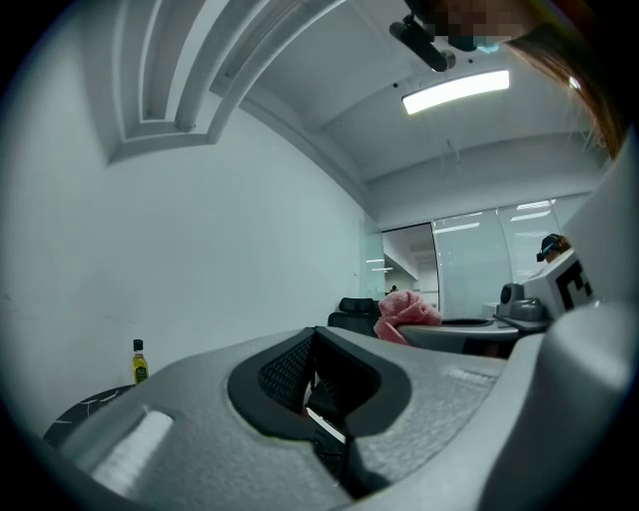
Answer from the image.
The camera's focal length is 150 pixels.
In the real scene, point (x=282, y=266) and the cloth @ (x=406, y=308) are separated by 101.0cm, point to point.
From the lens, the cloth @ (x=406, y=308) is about 12.3cm away.
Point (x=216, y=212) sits 77.4cm from the camera.
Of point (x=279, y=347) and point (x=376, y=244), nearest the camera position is point (x=279, y=347).
